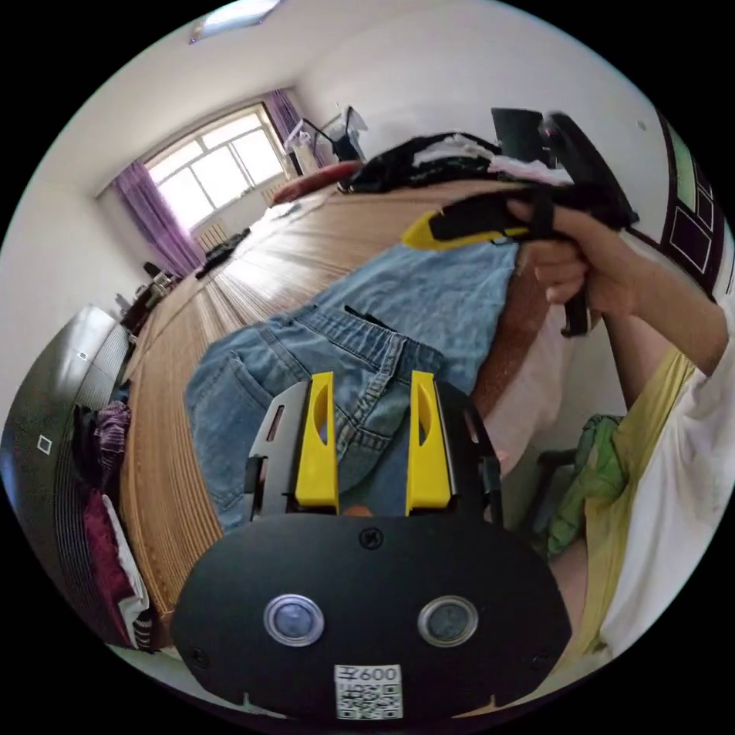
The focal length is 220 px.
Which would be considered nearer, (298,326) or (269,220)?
(298,326)

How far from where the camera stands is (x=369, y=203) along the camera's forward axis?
1172 mm

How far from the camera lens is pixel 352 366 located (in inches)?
15.16

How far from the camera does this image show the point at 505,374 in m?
0.357

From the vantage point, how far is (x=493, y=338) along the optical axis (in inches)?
15.64

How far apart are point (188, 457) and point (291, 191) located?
2758 millimetres

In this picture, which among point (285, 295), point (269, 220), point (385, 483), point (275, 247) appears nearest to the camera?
point (385, 483)

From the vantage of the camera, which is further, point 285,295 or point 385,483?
point 285,295

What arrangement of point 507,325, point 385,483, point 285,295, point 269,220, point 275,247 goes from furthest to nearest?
point 269,220, point 275,247, point 285,295, point 507,325, point 385,483

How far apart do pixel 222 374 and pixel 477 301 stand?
629 mm

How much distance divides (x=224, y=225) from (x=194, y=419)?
20.166 feet

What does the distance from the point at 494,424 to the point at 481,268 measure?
0.421 meters

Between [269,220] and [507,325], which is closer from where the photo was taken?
[507,325]

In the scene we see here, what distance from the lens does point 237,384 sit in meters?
0.437

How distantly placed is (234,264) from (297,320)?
1388mm

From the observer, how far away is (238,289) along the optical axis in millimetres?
993

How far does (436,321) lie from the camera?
1.449 ft

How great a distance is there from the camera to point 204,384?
1.577 feet

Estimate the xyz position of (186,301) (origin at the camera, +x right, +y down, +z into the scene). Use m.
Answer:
(-1.485, -0.555, 1.383)

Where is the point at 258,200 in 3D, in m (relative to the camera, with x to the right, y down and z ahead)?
(-2.815, -4.320, 4.286)

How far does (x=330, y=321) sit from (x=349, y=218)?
3.207 feet

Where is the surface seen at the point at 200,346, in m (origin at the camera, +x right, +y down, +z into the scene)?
(-0.734, -0.097, 0.794)

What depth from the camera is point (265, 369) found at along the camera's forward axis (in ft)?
1.393
